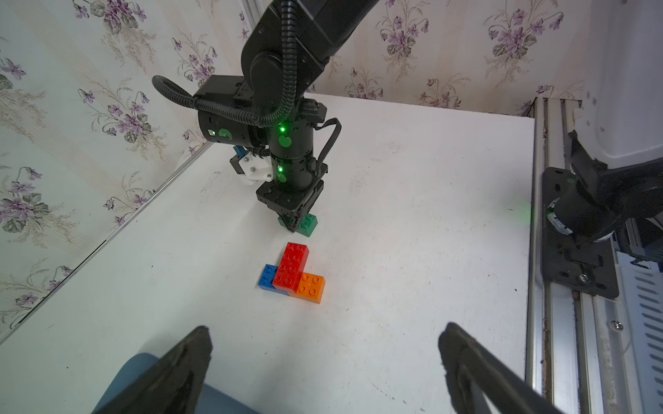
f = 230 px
Between pixel (260, 273) and pixel (437, 97), the one more in the foreground is pixel (260, 273).
The photo places pixel (53, 30) at a depth of 391 millimetres.
The vector from pixel (53, 30) to pixel (260, 273) has a length of 519 millimetres.
